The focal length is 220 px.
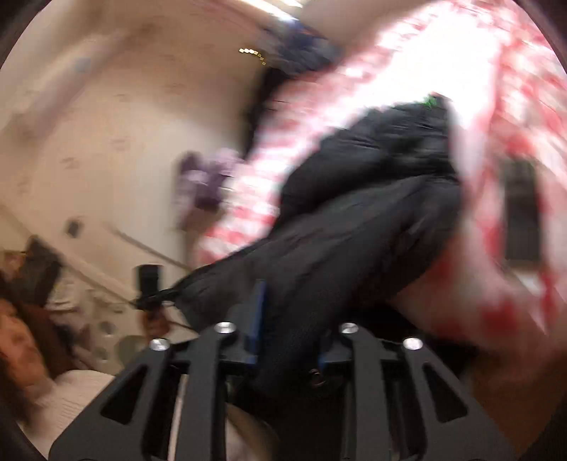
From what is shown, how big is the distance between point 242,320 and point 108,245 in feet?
4.053

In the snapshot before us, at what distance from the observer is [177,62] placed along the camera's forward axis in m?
1.239

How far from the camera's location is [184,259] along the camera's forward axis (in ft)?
3.749

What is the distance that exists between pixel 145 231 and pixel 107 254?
0.262 metres

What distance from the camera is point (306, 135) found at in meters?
0.885

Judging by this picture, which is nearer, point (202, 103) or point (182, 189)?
point (182, 189)

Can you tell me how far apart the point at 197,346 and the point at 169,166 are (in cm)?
134.5

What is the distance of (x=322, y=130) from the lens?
2.484 ft

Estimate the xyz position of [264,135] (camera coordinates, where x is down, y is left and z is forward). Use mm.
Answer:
(-558, 90, 1199)

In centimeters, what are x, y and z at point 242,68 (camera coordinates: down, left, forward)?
(-123.3, 28.4, 130.5)

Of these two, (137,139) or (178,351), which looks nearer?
(178,351)

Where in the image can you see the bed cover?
(443, 60)

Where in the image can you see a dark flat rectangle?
[521,213]

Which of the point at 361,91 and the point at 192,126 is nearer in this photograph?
the point at 361,91

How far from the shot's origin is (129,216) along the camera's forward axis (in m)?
1.007

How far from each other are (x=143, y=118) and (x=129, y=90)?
1.081 feet

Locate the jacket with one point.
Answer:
(354, 220)

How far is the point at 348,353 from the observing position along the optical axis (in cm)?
7.0

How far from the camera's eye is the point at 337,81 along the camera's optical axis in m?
0.800

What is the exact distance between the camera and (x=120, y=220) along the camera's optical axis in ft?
3.200
